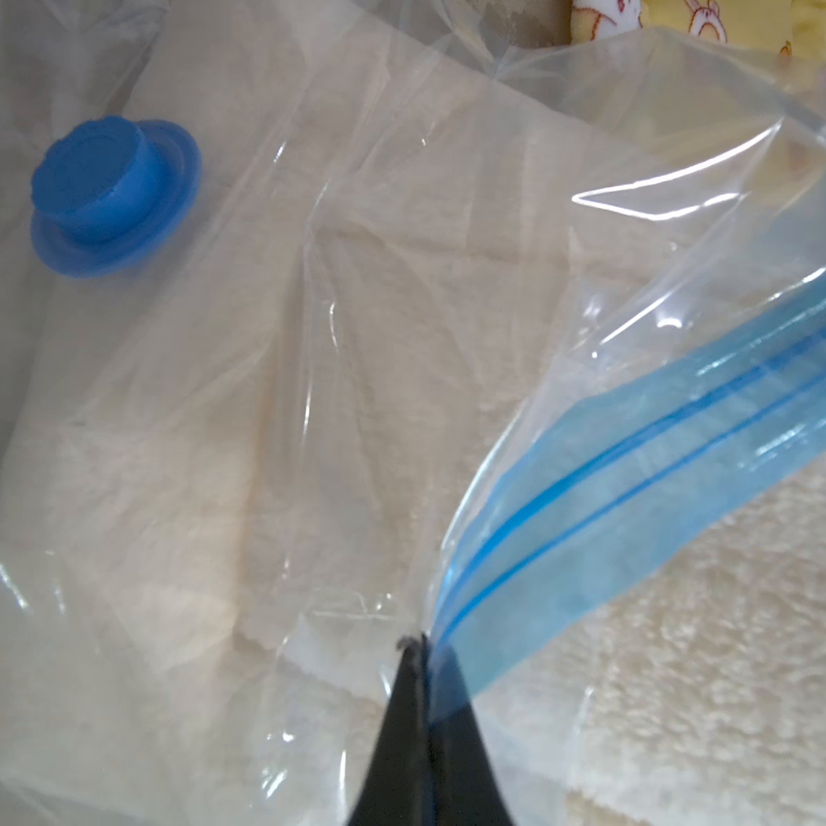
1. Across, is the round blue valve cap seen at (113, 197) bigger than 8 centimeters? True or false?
False
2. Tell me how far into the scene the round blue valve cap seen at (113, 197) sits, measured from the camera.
0.157 meters
